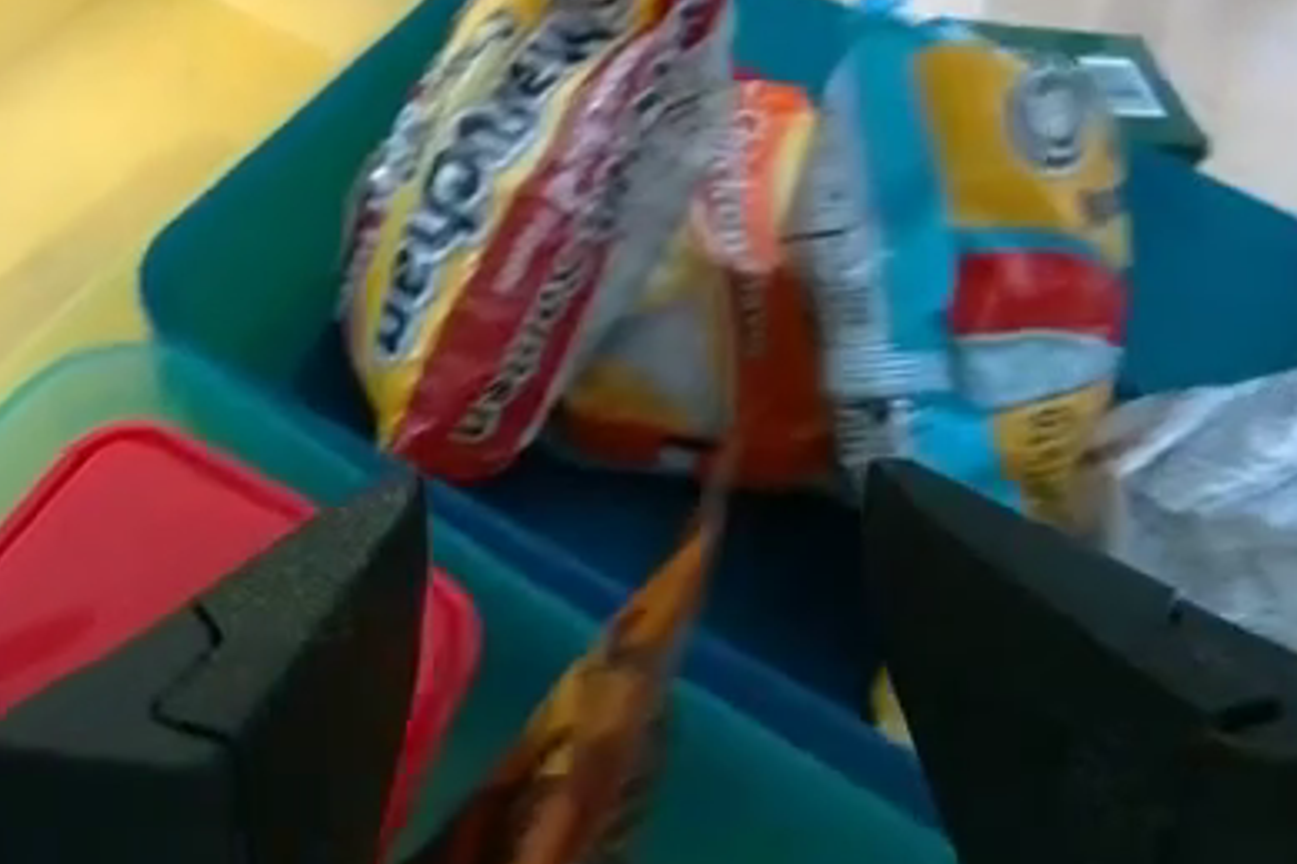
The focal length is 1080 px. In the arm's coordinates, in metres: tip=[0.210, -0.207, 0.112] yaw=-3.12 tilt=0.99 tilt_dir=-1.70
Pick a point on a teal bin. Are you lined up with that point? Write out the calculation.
Teal bin: at (808, 745)
Going straight down, the gripper lands at: (527, 696)
Offset right in the picture ≈ 0.041 m
Offset up in the picture ≈ -0.008 m
Picture right, in the arm's axes = (cos(yaw), sin(yaw)) = (cos(-3.12), sin(-3.12)) = (-1.000, -0.022)
Picture up, in the arm's axes = (-sin(yaw), cos(yaw)) = (0.022, -1.000)
Move = offset right * picture right + offset up * picture up = 0.041 * (-1.000, -0.022) + (-0.008) * (0.022, -1.000) = (-0.041, 0.007) m
New position = tip + move = (0.210, -0.207) + (-0.041, 0.007) = (0.169, -0.200) m
Length of the move = sqrt((-0.041)^2 + 0.007^2) = 0.042 m
Lined up (within 0.02 m)? 0.042 >= 0.02, so no
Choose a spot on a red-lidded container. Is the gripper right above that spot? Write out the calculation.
Red-lidded container: at (108, 582)
Going straight down, the gripper lands at: (527, 696)
Offset right in the picture ≈ -0.059 m
Offset up in the picture ≈ 0.005 m
Picture right, in the arm's axes = (cos(yaw), sin(yaw)) = (cos(-3.12), sin(-3.12)) = (-1.000, -0.022)
Picture up, in the arm's axes = (-sin(yaw), cos(yaw)) = (0.022, -1.000)
Move = offset right * picture right + offset up * picture up = -0.059 * (-1.000, -0.022) + 0.005 * (0.022, -1.000) = (0.059, -0.004) m
New position = tip + move = (0.210, -0.207) + (0.059, -0.004) = (0.269, -0.211) m
Length of the move = sqrt(0.059^2 + (-0.004)^2) = 0.059 m
Lined up (within 0.02 m)? 0.059 >= 0.02, so no
